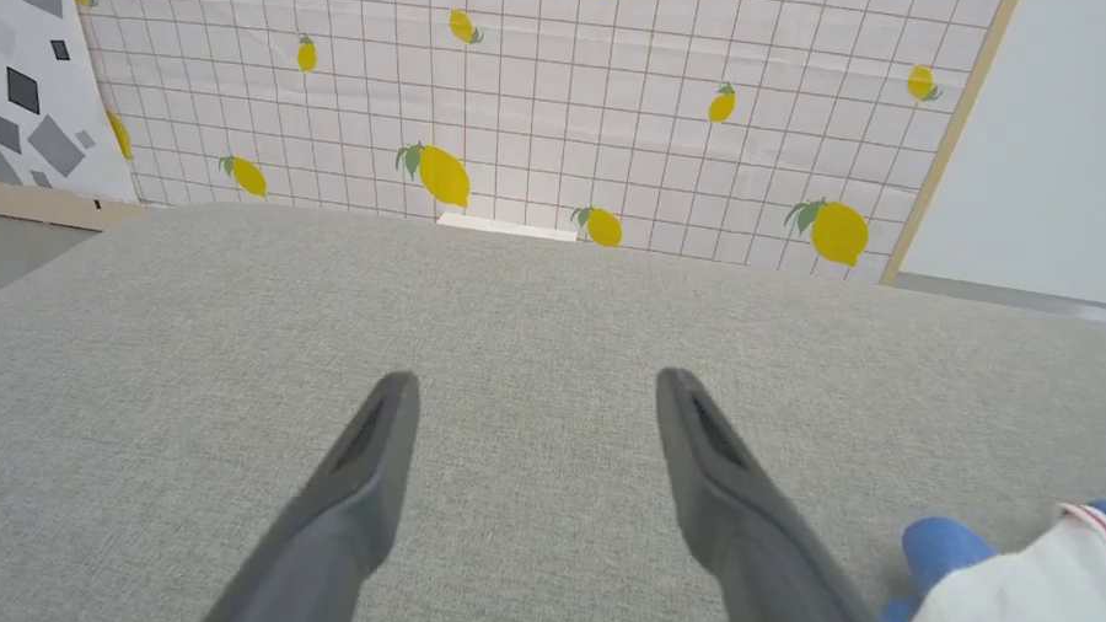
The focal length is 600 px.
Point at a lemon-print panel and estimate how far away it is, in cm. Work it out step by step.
Location: (515, 87)
Opposite edges: (107, 103), (968, 103)
Span in pixels = 968 − 107 = 861 px
True span ≈ 125.8 cm
Depth = focal length × true span / span in pixels = 600 × 125.8 / 861 = 87.7 cm
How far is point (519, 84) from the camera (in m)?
0.82
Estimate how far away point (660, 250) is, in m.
0.92
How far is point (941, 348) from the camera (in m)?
0.32
